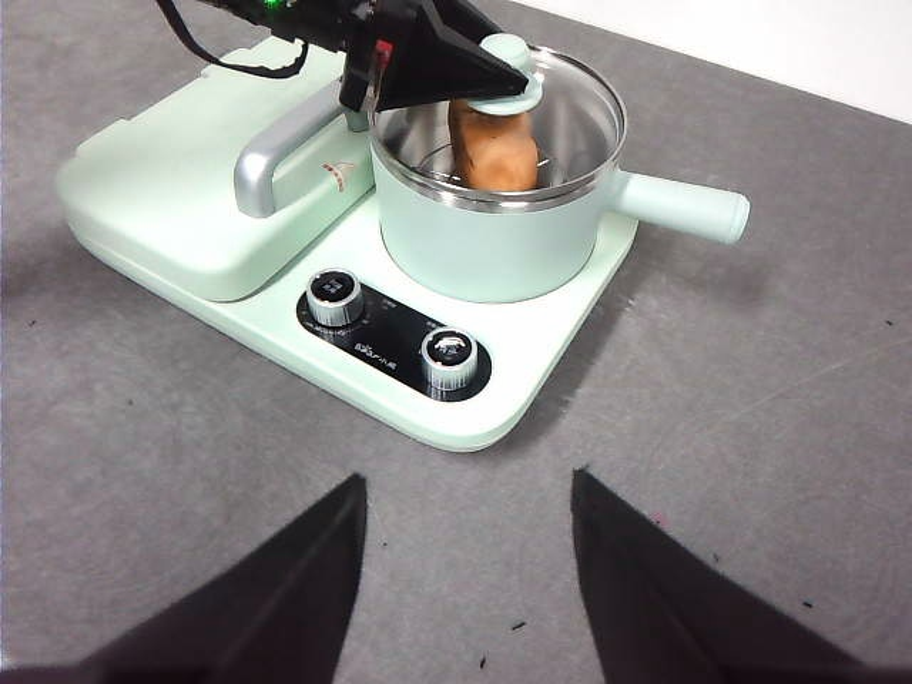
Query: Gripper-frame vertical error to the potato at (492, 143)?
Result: up: 4.2 cm
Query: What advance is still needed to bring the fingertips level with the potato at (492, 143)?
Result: about 30.5 cm
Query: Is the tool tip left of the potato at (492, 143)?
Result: yes
